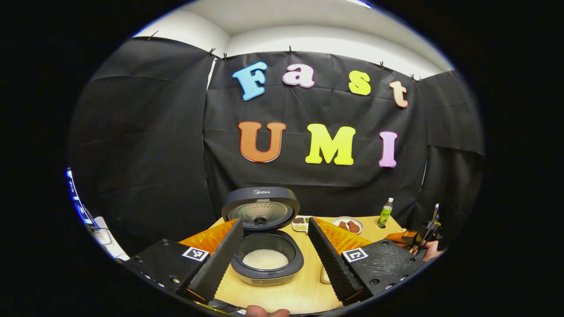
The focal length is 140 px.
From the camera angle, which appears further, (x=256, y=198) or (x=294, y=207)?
(x=294, y=207)

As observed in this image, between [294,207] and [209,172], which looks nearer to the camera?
[294,207]

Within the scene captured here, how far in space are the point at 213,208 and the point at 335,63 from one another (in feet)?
5.16

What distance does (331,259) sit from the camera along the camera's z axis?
0.229 ft

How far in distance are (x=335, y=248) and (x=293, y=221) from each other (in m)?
0.70

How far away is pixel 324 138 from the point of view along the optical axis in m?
0.85

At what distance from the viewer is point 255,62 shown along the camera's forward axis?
2.559 ft

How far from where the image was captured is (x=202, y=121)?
84.3cm

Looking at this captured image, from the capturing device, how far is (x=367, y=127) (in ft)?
2.60

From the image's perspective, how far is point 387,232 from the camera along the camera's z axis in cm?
49.8

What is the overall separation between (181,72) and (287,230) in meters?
1.26

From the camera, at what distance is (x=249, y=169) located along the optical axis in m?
0.91

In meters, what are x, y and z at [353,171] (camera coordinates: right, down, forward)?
(0.482, 0.081, 0.847)

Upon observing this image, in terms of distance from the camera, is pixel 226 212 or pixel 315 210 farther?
pixel 315 210

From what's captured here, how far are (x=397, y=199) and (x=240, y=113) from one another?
129.2cm

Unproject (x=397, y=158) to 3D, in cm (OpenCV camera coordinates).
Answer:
(79.9, -1.6, 72.7)

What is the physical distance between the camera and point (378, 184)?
2.588 ft
